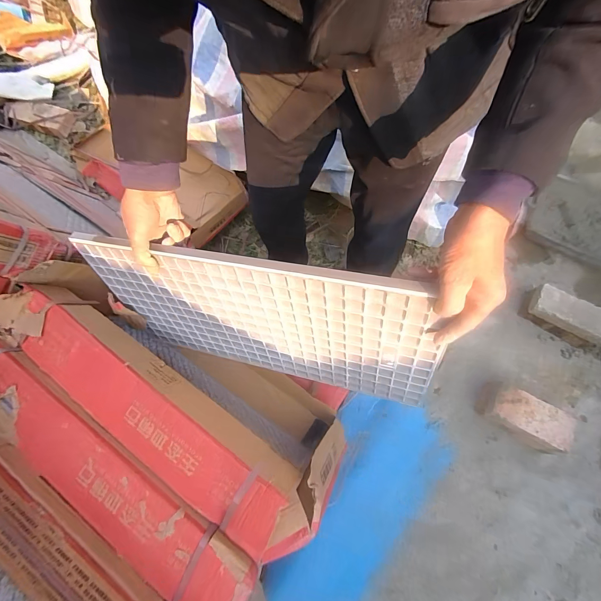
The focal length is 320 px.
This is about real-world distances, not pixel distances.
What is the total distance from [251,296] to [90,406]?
12.06 inches

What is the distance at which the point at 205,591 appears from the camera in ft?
1.32

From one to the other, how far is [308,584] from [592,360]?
1.21 meters

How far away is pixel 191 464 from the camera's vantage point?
45.5cm

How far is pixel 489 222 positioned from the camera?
1.000 ft

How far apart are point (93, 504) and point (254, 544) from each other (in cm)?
23.9

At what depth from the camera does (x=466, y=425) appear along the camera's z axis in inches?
41.56

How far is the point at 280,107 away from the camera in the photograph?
52.0cm

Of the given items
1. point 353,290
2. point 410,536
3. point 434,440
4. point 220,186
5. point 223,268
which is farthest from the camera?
point 220,186

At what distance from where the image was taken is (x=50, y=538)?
0.40m

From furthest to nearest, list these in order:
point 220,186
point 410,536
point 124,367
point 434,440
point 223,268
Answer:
1. point 220,186
2. point 434,440
3. point 410,536
4. point 124,367
5. point 223,268

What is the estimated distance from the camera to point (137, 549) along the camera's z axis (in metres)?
0.43

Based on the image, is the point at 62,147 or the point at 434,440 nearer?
the point at 434,440

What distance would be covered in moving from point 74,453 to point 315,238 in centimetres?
105.3

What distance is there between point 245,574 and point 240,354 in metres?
0.34

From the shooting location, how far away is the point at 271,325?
0.52m

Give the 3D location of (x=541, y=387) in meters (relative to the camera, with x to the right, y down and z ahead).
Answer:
(0.841, 0.302, 1.107)

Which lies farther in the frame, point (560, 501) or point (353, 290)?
point (560, 501)

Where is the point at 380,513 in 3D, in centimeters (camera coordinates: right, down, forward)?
(23.2, 61.7, 91.9)

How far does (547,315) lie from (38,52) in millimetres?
2515

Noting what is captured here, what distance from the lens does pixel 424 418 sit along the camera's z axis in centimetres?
106.1

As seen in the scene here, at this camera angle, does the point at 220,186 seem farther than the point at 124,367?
Yes

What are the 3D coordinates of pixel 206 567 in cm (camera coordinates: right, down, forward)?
(-12.0, 34.2, 40.8)
